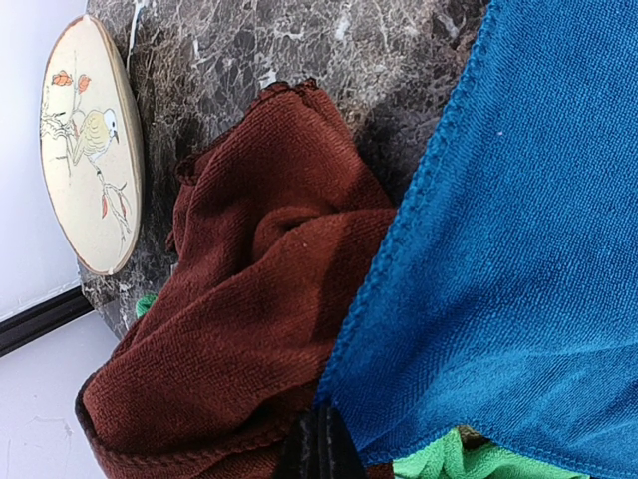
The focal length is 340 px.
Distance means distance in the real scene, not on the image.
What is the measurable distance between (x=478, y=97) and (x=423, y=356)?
0.267ft

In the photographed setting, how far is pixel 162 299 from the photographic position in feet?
0.41

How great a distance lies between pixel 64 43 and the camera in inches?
7.33

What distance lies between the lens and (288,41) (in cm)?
12.5

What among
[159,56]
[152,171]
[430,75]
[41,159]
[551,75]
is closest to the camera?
[551,75]

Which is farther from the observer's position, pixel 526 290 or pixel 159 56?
pixel 159 56

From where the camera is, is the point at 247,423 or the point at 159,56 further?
the point at 159,56

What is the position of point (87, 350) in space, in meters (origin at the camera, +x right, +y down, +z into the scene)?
(-0.283, 0.139, 0.354)

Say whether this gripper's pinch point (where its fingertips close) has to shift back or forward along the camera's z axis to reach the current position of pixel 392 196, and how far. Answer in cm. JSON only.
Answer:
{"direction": "forward", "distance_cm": 3.2}

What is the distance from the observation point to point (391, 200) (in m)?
0.12

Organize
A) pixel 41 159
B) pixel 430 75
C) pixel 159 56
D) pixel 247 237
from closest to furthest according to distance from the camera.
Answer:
pixel 430 75
pixel 247 237
pixel 159 56
pixel 41 159

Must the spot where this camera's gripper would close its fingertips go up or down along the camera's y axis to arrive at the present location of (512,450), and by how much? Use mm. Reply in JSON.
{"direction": "down", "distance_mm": 37}

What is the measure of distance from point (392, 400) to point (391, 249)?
50mm

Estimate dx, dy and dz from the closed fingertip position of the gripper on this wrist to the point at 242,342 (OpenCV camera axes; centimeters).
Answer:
(-2.4, -2.2, 1.0)

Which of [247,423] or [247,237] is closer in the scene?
[247,423]

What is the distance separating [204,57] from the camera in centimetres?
15.0

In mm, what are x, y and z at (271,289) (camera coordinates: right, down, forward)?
(-12, 15, 107)

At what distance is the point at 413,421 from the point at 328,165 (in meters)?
0.09

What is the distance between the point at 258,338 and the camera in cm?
10.5

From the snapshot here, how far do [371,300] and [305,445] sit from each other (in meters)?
0.04

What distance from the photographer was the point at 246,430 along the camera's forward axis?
0.335ft

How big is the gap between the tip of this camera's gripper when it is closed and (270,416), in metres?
0.02

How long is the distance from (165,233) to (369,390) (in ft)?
0.55

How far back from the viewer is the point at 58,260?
1.162ft

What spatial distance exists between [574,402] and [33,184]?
46.2 centimetres

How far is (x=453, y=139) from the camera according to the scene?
0.297 feet

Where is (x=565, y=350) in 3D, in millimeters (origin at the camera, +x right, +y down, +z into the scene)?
(81, 35, 83)
